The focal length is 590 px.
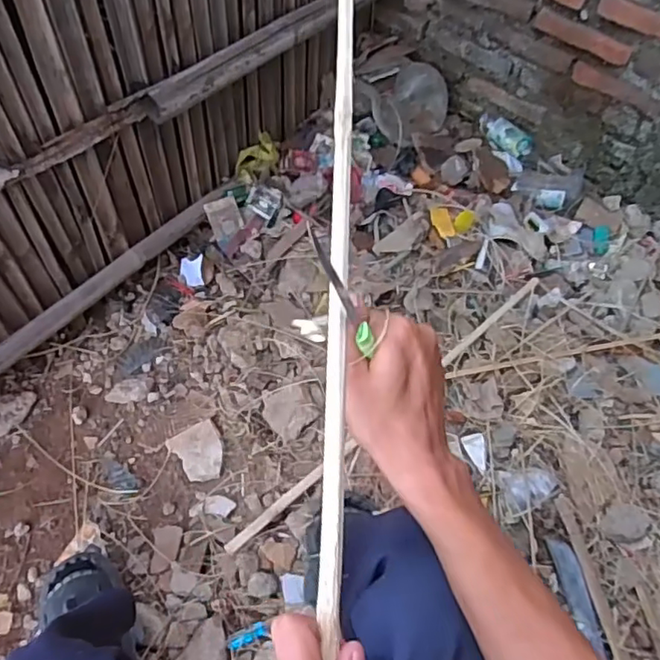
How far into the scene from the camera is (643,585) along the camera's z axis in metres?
0.999

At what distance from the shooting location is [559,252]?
141.3cm

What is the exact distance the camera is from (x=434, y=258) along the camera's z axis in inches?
52.98

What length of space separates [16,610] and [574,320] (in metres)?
1.194

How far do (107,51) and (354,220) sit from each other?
0.651 meters

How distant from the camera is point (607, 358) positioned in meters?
1.244

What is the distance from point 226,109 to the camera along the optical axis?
1.317 meters

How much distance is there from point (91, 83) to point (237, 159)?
455 millimetres

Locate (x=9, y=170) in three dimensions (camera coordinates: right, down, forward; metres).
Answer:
(-0.533, -0.263, 0.929)

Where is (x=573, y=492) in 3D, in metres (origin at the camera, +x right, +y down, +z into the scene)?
(0.429, 0.292, 1.088)

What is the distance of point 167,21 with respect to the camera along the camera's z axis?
3.477 ft

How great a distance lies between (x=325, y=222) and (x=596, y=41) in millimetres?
698

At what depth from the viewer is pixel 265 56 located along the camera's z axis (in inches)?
49.05

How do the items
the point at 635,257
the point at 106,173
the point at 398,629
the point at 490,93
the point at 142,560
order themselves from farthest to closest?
the point at 490,93 → the point at 635,257 → the point at 106,173 → the point at 142,560 → the point at 398,629

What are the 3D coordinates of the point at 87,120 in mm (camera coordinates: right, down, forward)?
(-434, -370, 1013)

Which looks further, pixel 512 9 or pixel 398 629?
pixel 512 9

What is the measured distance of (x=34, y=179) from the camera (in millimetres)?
980

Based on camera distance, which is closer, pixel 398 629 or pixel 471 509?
pixel 471 509

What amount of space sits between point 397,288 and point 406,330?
2.914 ft

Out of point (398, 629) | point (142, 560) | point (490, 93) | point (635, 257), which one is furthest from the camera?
point (490, 93)

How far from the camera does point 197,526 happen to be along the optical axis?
100.2 centimetres

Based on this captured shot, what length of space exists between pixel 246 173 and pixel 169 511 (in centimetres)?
81.1
